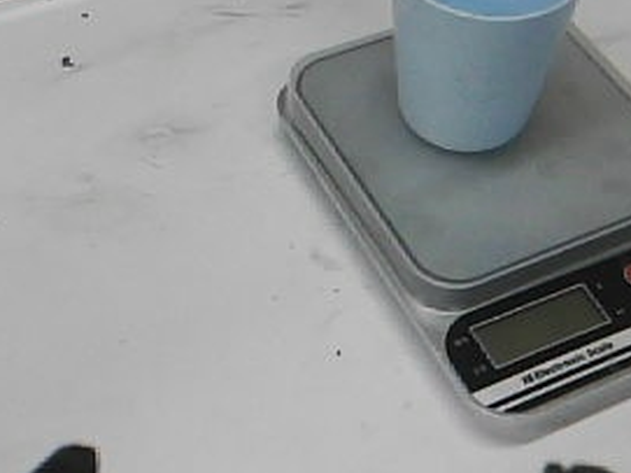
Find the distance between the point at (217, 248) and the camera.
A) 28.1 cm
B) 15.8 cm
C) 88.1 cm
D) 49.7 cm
D)
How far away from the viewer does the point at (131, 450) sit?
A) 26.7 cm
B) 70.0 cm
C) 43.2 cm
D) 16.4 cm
C)
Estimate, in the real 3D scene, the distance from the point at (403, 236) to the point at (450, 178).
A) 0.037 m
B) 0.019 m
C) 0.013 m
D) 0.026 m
A)
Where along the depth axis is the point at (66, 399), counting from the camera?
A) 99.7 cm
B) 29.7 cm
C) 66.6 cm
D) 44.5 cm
D)
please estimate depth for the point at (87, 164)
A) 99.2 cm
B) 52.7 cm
B)
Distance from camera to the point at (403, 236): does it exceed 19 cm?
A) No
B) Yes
B)
